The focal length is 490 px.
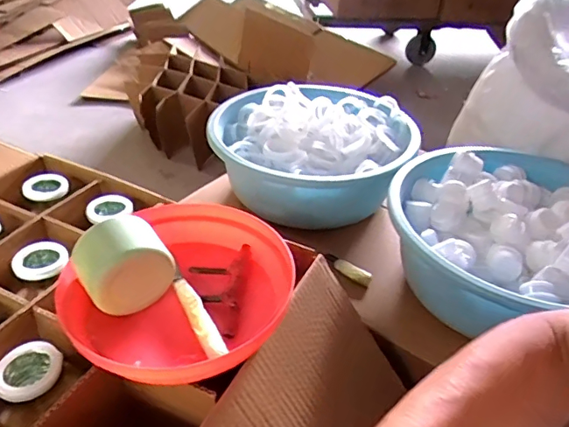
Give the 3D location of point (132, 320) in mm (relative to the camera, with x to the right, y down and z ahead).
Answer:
(-154, 109, 500)

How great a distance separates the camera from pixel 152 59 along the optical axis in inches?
83.28

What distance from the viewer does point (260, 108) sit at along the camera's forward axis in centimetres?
103.8

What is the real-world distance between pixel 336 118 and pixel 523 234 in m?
0.43

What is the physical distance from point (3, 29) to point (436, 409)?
8.871 feet

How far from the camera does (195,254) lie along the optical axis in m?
0.60

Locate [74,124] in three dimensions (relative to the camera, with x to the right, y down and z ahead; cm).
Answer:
(-81.3, -34.5, 191.7)

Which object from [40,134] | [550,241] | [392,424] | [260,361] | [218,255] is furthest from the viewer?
[40,134]

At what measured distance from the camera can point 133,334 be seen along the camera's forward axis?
0.49 metres

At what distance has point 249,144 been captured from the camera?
2.939ft

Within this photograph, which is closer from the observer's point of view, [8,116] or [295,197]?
[295,197]

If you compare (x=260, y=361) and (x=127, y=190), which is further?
(x=127, y=190)

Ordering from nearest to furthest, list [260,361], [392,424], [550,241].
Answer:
1. [392,424]
2. [260,361]
3. [550,241]

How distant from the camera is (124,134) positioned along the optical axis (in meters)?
1.83

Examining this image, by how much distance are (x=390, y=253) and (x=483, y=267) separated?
34.0 cm

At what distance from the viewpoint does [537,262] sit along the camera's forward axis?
0.71 metres

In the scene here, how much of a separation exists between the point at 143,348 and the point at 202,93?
139.4 centimetres

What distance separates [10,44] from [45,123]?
78.0cm

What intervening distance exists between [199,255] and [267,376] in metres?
0.18

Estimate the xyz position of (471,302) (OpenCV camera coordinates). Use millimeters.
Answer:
(229, 109, 604)

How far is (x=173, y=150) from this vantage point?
1.72m

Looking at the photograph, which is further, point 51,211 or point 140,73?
point 140,73

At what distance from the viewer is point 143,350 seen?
1.571 ft
